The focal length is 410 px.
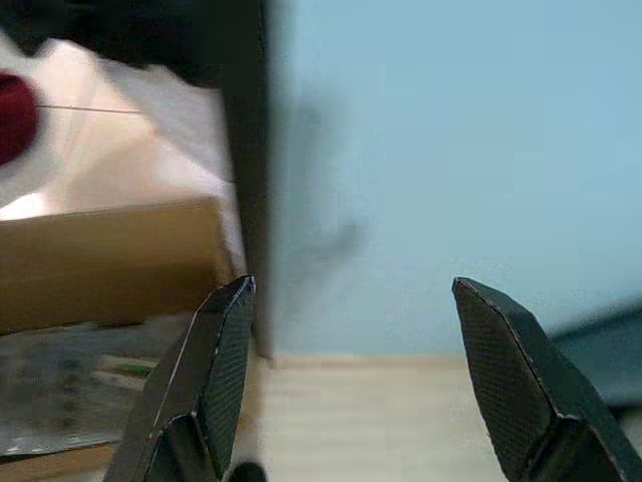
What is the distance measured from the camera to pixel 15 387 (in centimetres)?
52.7

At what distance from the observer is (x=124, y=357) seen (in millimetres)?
584

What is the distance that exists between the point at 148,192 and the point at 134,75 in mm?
423

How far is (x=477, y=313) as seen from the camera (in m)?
0.097

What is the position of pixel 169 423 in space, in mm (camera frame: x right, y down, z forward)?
(-25, 30, 65)

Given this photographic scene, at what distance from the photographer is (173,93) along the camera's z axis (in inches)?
17.67

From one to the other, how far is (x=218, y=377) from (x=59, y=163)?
94.9 centimetres

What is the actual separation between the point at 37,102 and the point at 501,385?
964 mm

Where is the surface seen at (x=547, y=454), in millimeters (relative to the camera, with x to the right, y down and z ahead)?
(39, 38, 71)

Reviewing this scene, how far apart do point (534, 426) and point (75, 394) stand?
0.648m

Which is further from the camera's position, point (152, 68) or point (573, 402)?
point (152, 68)

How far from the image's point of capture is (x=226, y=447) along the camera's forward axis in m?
0.081

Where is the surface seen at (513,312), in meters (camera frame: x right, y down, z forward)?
(0.041, 0.016, 0.087)

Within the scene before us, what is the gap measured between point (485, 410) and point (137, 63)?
0.423 metres

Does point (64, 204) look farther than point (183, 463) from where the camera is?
Yes

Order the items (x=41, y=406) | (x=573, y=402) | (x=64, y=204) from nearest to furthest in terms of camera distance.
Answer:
(x=573, y=402)
(x=41, y=406)
(x=64, y=204)

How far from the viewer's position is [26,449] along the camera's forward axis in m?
0.526

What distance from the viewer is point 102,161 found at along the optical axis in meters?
0.852

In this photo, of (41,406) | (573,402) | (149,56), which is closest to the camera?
(573,402)

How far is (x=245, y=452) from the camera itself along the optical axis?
66.5cm

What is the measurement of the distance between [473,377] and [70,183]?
92.9 centimetres

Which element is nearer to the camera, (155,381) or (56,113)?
(155,381)

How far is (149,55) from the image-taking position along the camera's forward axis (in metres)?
0.381
